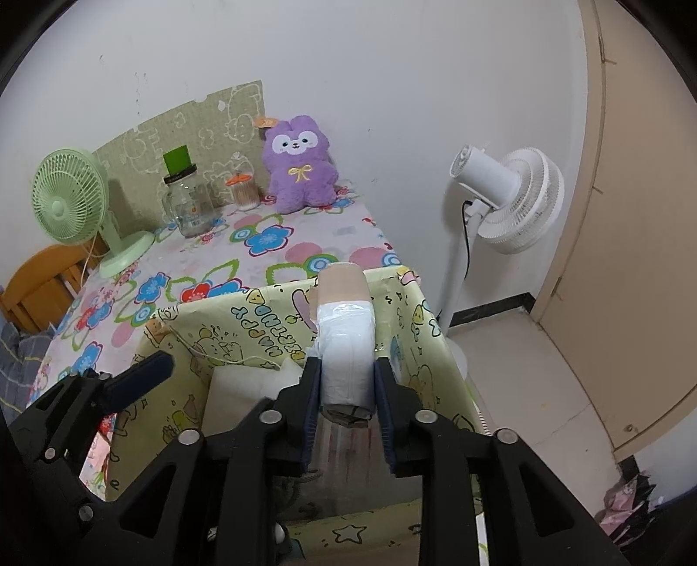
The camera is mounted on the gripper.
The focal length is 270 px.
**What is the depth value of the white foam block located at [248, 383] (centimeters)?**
The depth is 19.1 cm.

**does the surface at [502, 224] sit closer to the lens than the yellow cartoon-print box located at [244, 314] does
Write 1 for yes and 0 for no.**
0

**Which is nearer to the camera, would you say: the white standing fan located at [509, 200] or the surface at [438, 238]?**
The white standing fan located at [509, 200] is in front.

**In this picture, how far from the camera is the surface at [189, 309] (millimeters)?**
About 167 mm.

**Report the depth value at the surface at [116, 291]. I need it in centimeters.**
The depth is 38.1 cm.

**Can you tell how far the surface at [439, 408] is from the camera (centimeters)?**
12.3 cm from the camera.

